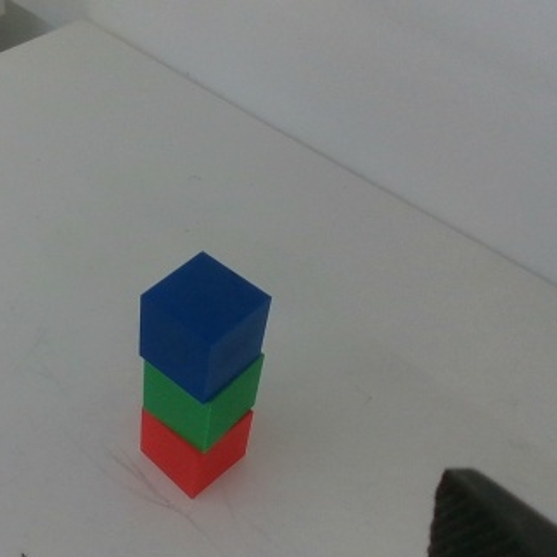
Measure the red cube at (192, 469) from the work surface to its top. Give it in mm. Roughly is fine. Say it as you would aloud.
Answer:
forty-nine millimetres
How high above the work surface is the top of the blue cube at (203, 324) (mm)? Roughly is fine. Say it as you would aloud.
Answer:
one hundred fifty-six millimetres
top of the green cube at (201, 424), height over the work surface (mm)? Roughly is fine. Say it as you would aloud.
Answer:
one hundred millimetres
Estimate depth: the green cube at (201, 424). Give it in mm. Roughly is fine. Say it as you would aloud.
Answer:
four hundred forty-four millimetres
